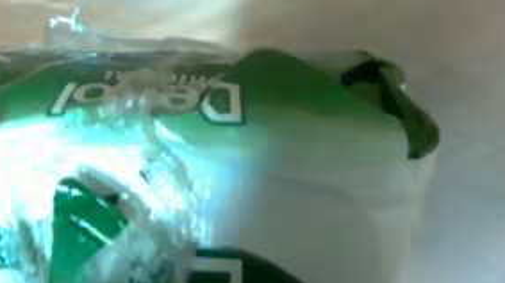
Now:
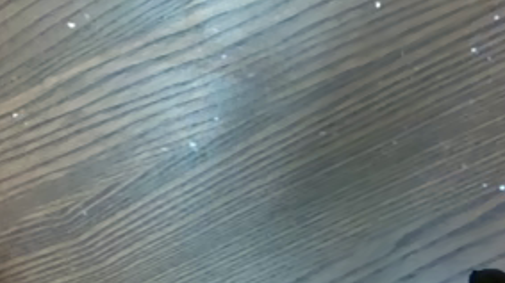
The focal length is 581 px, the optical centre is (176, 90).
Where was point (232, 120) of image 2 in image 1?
hidden
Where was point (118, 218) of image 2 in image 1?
hidden
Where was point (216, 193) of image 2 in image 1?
hidden
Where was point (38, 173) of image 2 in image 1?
hidden
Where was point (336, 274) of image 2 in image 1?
out of view
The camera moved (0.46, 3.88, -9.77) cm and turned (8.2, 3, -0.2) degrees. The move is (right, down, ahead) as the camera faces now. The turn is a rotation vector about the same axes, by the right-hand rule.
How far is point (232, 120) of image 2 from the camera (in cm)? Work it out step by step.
Match in image 1: hidden, so can't triangulate
Depth by eye ~ 32.5 cm
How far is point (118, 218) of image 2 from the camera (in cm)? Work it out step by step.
Match in image 1: hidden, so can't triangulate
Depth by eye ~ 34.2 cm
